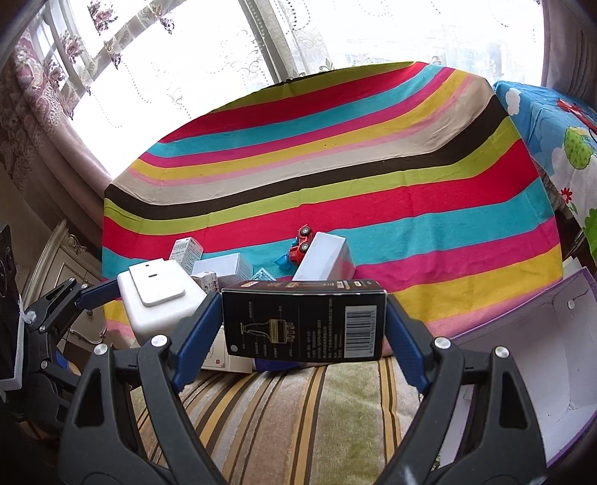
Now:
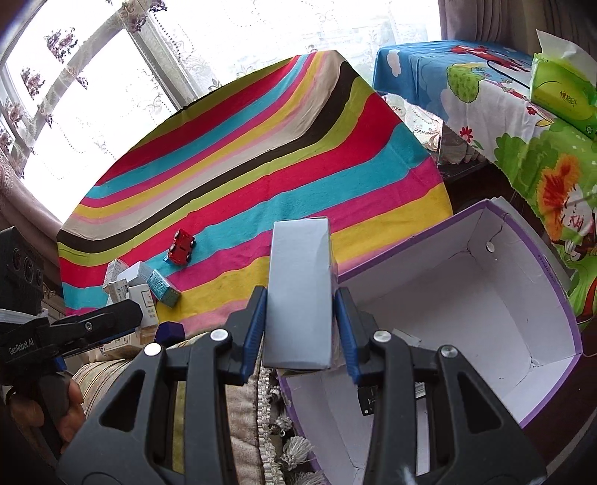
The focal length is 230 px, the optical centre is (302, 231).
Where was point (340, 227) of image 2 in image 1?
[490, 267]
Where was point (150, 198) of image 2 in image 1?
[234, 171]
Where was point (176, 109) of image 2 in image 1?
[275, 80]
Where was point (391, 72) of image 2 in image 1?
[506, 109]
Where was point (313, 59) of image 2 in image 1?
[451, 76]
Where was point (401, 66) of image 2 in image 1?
[520, 108]
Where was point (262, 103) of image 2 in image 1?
[381, 101]
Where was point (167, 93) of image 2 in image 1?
[268, 61]
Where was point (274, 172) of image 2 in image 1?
[412, 185]
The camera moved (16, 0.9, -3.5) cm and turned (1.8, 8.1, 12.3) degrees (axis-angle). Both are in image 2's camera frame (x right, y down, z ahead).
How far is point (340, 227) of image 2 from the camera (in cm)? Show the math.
In image 1: (490, 267)
Lens distortion: too large to triangulate
Depth ≈ 27.5 cm
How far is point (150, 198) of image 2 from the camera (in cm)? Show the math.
In image 1: (234, 171)
Lens distortion: too large to triangulate
Depth ≈ 53.4 cm
